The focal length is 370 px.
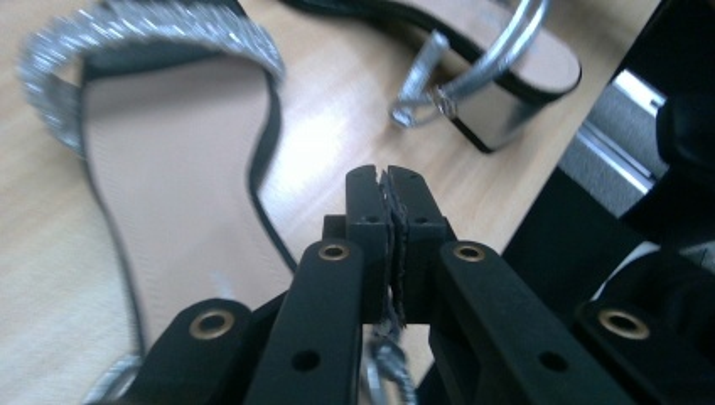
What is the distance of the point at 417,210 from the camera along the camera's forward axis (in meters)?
0.092

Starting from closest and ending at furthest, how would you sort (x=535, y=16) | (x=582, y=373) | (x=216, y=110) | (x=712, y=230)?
(x=582, y=373) → (x=535, y=16) → (x=216, y=110) → (x=712, y=230)

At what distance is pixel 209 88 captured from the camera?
0.615ft

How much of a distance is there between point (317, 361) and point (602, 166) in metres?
1.188

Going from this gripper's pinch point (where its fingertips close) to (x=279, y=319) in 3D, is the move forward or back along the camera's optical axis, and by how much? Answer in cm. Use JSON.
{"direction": "back", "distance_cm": 4.9}

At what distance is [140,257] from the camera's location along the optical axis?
0.485ft

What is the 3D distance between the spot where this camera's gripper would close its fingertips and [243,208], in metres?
0.083

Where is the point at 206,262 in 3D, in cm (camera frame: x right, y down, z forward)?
(-6.4, 2.5, 15.4)

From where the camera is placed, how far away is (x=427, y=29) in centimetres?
20.0

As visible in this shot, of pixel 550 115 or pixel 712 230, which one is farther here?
pixel 712 230

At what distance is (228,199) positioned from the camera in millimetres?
167

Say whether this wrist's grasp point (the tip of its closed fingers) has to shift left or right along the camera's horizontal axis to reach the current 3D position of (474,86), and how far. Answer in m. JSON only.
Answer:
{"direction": "right", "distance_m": 0.048}

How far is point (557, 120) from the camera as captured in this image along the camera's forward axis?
249mm

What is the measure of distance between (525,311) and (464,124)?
172mm

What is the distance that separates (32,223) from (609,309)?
189mm

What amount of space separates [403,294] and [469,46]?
14.7cm

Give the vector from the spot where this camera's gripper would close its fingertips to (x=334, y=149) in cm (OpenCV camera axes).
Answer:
(-1.7, -2.3, 8.5)

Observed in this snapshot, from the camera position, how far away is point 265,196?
6.78 inches

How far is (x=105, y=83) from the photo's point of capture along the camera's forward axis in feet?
0.564

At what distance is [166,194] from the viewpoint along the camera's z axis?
161 mm

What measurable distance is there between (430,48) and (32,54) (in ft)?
0.579

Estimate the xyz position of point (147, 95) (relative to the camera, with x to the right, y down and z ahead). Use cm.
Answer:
(-10.2, -5.2, 17.6)

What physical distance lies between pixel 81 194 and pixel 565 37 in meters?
0.341

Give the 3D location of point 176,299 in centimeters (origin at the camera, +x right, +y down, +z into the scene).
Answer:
(-7.2, 3.9, 14.5)

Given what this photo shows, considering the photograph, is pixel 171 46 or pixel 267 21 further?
pixel 267 21

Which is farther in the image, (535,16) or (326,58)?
(326,58)

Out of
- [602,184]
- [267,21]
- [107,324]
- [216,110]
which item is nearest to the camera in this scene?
[107,324]
